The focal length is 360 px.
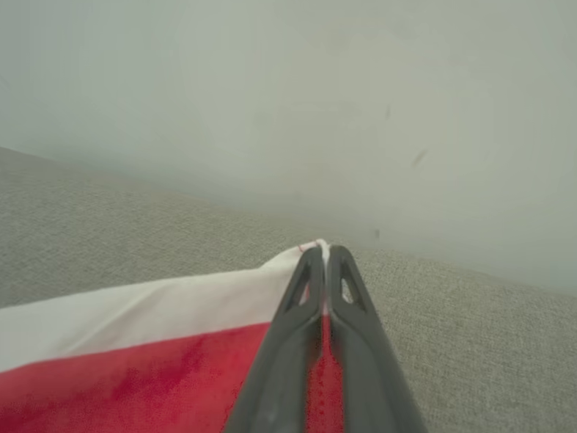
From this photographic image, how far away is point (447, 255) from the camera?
345 millimetres

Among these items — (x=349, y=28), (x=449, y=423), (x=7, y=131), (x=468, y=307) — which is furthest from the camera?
(x=7, y=131)

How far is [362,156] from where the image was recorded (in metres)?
0.348

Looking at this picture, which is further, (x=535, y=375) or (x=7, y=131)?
(x=7, y=131)

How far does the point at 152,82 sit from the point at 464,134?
34.3cm

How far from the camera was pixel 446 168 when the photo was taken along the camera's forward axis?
31.1 cm

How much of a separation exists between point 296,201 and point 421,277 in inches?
10.00

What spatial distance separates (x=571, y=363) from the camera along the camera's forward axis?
4.55 inches

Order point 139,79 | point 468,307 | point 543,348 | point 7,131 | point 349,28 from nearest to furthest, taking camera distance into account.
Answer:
point 543,348
point 468,307
point 349,28
point 139,79
point 7,131

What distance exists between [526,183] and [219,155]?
1.053ft

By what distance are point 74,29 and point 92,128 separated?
0.388 ft

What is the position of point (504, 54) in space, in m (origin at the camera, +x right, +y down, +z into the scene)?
(0.159, -0.120, 0.255)

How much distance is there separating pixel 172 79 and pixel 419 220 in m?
0.305

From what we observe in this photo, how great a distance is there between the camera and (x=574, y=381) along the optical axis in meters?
0.109

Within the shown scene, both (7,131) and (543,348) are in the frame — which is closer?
(543,348)

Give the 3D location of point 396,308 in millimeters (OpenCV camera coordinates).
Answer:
(47, 40, 148)

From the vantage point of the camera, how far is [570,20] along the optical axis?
0.743 ft

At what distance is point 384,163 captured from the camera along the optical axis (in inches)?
13.35

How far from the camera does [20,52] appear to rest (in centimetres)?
53.3

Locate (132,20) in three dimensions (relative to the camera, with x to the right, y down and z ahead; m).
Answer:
(-0.161, -0.204, 0.417)

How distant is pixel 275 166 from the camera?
1.328 feet

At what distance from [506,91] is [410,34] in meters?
0.087
